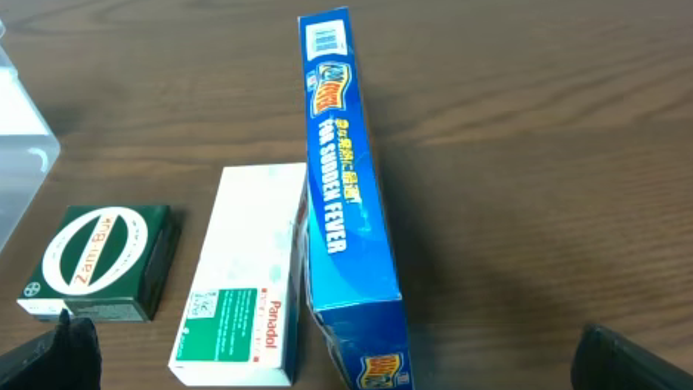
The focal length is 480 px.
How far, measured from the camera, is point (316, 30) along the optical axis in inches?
8.99

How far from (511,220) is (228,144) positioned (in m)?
0.195

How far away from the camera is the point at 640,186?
27.8 centimetres

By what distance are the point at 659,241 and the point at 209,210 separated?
25.4cm

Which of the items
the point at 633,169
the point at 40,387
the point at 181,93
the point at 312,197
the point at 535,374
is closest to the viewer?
the point at 40,387

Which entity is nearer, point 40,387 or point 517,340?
point 40,387

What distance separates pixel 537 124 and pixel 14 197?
34.3cm

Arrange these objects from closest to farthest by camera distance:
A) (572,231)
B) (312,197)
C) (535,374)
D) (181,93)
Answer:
(312,197) < (535,374) < (572,231) < (181,93)

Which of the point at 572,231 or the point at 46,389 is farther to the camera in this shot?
the point at 572,231

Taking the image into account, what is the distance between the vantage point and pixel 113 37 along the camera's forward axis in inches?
17.91

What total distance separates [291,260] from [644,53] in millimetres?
313

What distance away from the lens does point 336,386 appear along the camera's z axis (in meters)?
0.219

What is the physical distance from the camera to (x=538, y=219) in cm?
27.0

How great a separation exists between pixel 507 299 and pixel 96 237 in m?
0.217

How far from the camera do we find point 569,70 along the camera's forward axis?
0.355 m

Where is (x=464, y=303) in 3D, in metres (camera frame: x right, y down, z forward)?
(0.059, 0.054, 0.241)

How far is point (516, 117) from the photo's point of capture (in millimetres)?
326

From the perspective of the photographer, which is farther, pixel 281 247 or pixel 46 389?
pixel 281 247

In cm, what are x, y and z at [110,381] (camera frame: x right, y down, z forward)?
(-11.4, 9.0, 23.0)

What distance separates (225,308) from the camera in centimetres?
21.8

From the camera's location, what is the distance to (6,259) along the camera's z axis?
0.938ft

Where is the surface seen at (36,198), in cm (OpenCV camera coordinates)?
(-21.0, 0.3, 31.8)

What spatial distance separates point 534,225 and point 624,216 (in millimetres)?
49
